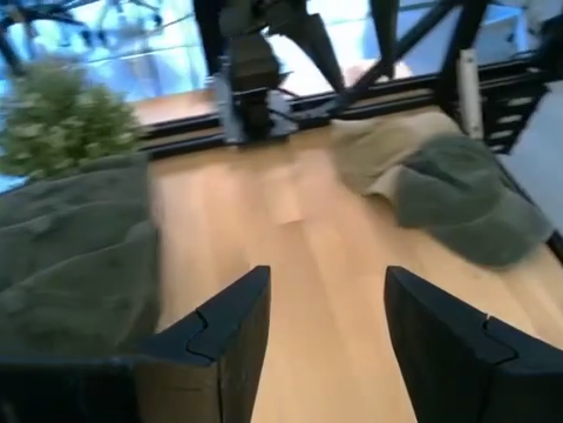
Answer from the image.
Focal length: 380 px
Look at the plant: is the hat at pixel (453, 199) to its left or its right in the photo?
=> Right
Is the gripper opening of 8.9 cm wide enough to fit around the hat?
=> No
Relative to the plant, is the hat up or down in the image?
=> Down
